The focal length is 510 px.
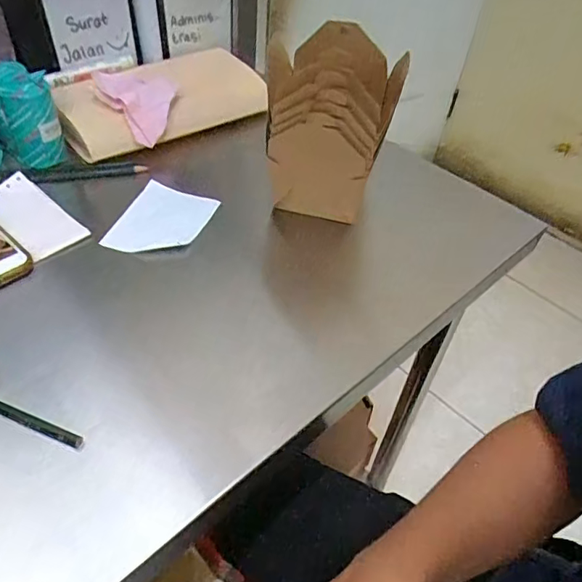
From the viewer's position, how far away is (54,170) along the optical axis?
1.928 feet

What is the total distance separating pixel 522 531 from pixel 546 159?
1112 mm

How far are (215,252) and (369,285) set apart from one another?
7.59 inches

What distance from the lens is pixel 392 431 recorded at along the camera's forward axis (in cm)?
92.0

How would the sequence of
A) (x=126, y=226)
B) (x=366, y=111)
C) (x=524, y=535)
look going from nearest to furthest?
(x=524, y=535) → (x=366, y=111) → (x=126, y=226)

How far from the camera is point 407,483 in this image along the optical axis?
1101 mm

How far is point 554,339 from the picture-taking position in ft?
4.822

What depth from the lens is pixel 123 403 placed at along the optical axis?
0.681m

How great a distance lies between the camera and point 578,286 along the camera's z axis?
140.2 cm

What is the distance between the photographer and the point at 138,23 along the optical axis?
713 millimetres

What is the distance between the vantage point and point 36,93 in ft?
1.740

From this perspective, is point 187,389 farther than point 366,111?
Yes

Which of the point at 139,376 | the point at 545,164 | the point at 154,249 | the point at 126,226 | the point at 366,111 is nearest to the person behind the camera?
the point at 366,111

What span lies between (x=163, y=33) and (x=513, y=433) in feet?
2.210

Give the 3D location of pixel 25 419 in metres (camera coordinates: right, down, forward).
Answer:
(-0.185, 0.090, 0.357)

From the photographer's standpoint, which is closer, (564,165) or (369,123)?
(369,123)

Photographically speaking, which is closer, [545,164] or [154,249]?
[154,249]

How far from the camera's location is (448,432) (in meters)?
1.199

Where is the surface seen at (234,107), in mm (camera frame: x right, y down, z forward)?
(-83, -271, 760)

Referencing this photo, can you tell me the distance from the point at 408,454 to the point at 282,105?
907 millimetres

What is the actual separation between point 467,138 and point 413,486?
0.847m

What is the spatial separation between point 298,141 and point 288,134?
1.4 centimetres

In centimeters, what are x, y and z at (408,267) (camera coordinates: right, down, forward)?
(14.0, -2.8, 61.3)
